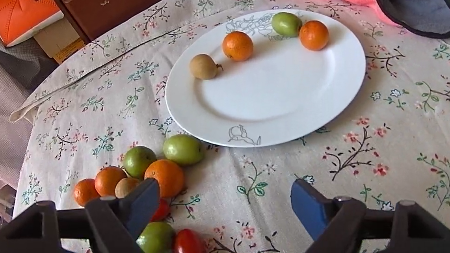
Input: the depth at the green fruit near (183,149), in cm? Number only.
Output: 24.2
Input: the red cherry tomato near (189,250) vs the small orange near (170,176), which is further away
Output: small orange
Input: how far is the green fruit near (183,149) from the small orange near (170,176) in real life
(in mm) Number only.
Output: 26
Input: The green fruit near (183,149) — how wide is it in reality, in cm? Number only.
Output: 3.5
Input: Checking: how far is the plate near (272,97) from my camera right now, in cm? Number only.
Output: 26.8
